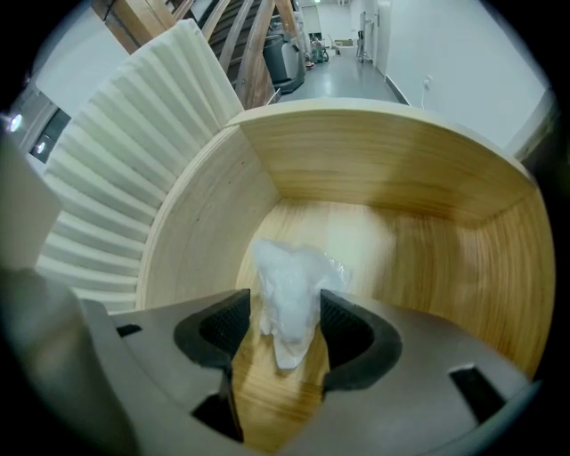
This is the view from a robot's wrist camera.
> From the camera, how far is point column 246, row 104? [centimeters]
approximately 76.8 cm
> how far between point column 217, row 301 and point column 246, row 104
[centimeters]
approximately 119.8 cm
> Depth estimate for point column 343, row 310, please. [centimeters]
approximately 6.2 cm
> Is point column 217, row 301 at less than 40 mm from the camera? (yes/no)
no
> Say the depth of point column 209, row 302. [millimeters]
approximately 57 mm
